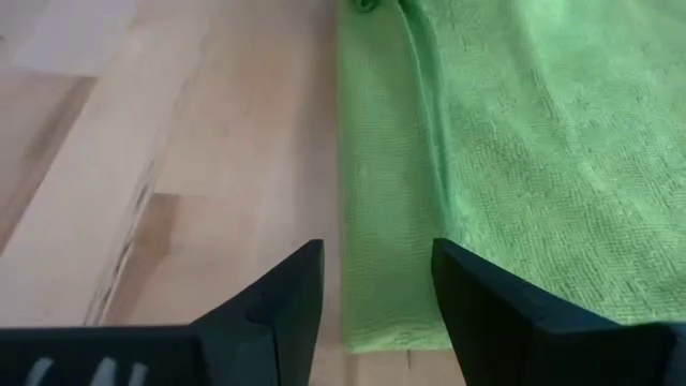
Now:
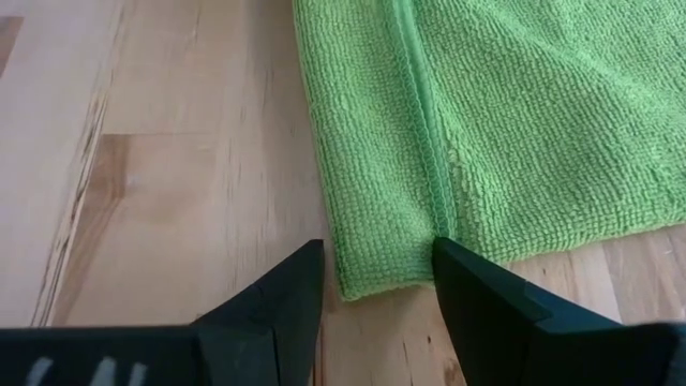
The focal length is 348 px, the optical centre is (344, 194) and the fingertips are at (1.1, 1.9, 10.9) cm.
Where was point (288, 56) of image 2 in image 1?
[327, 142]
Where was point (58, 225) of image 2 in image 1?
[103, 275]
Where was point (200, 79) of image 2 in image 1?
[247, 153]
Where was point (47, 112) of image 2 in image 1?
[107, 165]
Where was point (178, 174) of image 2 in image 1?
[219, 239]
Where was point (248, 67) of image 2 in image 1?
[290, 147]
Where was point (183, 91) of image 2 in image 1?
[231, 162]
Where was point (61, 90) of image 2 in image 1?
[122, 146]
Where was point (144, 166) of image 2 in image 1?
[188, 228]
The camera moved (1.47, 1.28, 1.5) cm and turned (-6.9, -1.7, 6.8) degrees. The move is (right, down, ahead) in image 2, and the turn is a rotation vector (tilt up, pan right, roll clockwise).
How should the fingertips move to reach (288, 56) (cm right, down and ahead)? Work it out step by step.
In image 1: (327, 142)
Lens distortion: small
With the camera's turn undone = (327, 142) rotated by (6.9, 1.7, -6.8) degrees = (328, 100)
Disparity in y = 100 - 56 = 44 px
Pixels from centre = 100 - 194 = -94 px
Depth = (focal length * move down - pixels from centre * move ahead) / disparity = (348 * 1.28 - (-94) * 1.5) / 44 = (445.44 - (-141)) / 44 = 586.44 / 44 = 13.3 cm
Right of the camera = (x - centre x) * depth / focal length = (288 - 344) * 13.3 / 348 = -2.1 cm
Down from the camera = (y - centre y) * depth / focal length = (56 - 194) * 13.3 / 348 = -5.3 cm
Offset = (right, down, depth) - fingertips = (-2.1, -5.3, 13.3) - (1.1, 1.9, 10.9) = (-3.2, -7.2, 2.4) cm
Would the fingertips close on that exact spot? no
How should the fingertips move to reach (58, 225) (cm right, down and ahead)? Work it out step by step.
In image 1: (103, 275)
Lens distortion: small
With the camera's turn undone = (103, 275) rotated by (6.9, 1.7, -6.8) degrees = (132, 257)
Disparity in x = 132 - 58 = 74 px
Pixels from centre = 132 - 344 = -212 px
Depth = (focal length * move right - pixels from centre * move ahead) / disparity = (348 * 1.47 - (-212) * 1.5) / 74 = (511.56 - (-318)) / 74 = 829.56 / 74 = 11.2 cm
Right of the camera = (x - centre x) * depth / focal length = (58 - 344) * 11.2 / 348 = -9.2 cm
Down from the camera = (y - centre y) * depth / focal length = (225 - 194) * 11.2 / 348 = 1.0 cm
Offset = (right, down, depth) - fingertips = (-9.2, 1.0, 11.2) - (1.1, 1.9, 10.9) = (-10.3, -0.9, 0.3) cm
Would the fingertips close on that exact spot? no
